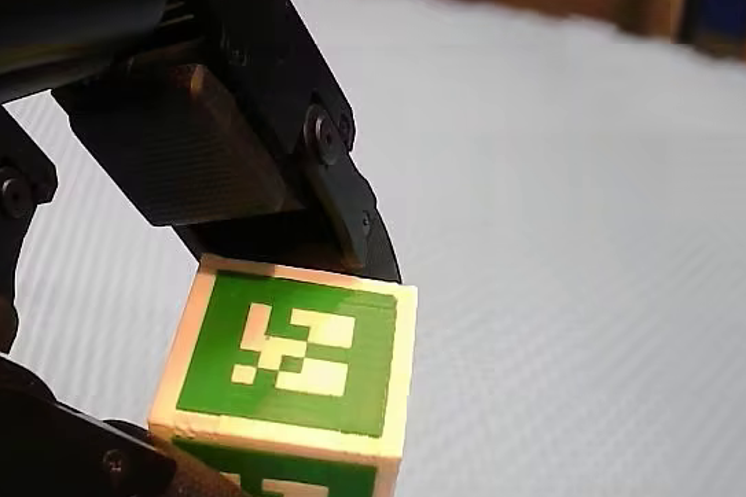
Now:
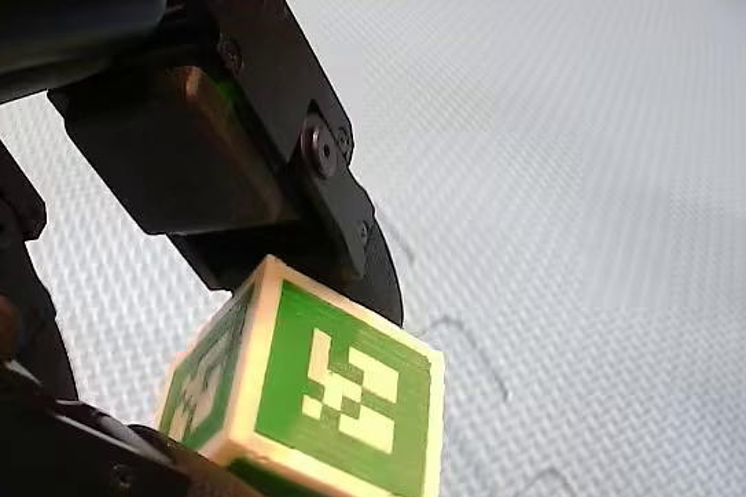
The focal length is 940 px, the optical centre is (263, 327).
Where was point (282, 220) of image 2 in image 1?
moved
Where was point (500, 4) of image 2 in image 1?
out of view
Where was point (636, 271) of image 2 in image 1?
out of view
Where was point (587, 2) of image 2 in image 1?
out of view
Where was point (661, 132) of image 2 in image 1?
out of view
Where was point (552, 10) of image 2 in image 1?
out of view
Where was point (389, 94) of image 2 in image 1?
[743, 266]
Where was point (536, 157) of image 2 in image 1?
out of view
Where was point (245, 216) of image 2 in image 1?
moved
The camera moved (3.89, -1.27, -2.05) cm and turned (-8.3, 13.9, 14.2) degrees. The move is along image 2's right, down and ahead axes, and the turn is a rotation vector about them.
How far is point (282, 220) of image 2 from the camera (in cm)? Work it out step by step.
In image 1: it moved, so can't triangulate
Estimated depth ≈ 12.8 cm
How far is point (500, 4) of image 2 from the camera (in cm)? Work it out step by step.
In image 1: out of view, so can't triangulate
Estimated depth ≈ 43.1 cm
